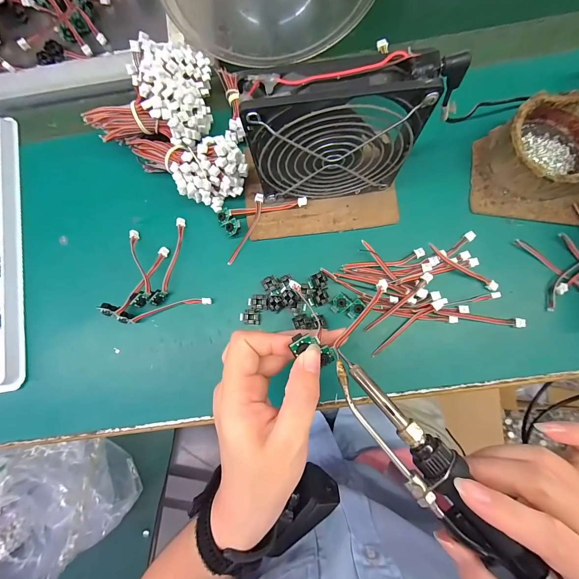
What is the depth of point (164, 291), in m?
0.28
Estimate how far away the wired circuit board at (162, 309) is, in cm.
27.2
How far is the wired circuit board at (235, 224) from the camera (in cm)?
28.1
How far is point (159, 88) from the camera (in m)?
0.25
